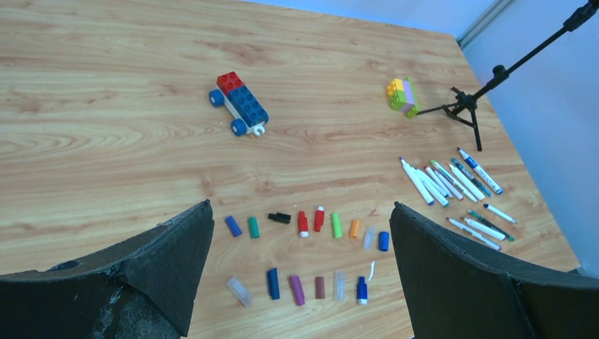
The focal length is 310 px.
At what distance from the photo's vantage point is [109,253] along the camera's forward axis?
0.084 metres

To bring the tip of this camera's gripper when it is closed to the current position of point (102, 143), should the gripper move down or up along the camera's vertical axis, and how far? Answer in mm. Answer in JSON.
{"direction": "up", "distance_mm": 58}

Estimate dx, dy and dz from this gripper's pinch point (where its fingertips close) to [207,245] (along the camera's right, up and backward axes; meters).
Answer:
(-0.044, -0.016, 0.008)

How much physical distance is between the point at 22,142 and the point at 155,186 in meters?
0.169

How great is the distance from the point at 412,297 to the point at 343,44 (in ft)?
2.271

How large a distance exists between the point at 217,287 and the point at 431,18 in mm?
872

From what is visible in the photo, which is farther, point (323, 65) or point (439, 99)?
point (439, 99)

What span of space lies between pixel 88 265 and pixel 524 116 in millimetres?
997

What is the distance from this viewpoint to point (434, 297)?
3.89 inches

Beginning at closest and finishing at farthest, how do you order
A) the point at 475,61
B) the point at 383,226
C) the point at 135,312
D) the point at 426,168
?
the point at 135,312 < the point at 383,226 < the point at 426,168 < the point at 475,61

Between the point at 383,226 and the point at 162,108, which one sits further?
the point at 383,226

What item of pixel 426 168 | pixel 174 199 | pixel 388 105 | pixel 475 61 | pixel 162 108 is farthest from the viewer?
pixel 475 61

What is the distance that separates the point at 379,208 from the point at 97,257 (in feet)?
1.665

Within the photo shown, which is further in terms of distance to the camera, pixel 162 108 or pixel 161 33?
pixel 161 33

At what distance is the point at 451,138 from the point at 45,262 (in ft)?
2.491

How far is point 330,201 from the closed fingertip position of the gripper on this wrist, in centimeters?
37.3

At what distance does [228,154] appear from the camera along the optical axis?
487mm

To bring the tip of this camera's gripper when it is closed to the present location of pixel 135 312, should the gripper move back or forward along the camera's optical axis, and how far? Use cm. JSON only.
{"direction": "back", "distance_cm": 7.1}

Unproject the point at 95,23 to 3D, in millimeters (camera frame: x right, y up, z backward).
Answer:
(-347, 246, -499)

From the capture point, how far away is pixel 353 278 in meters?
0.475

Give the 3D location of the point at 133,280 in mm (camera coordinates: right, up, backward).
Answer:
(-44, -27, -77)

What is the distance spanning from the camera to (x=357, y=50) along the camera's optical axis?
0.721 m

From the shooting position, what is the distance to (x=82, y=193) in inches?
15.33

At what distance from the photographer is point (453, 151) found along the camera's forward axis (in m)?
0.693

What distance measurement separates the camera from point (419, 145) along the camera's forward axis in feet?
2.162

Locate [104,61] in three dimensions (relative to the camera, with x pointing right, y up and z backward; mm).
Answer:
(-317, 176, -477)

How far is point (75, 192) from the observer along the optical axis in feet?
1.269
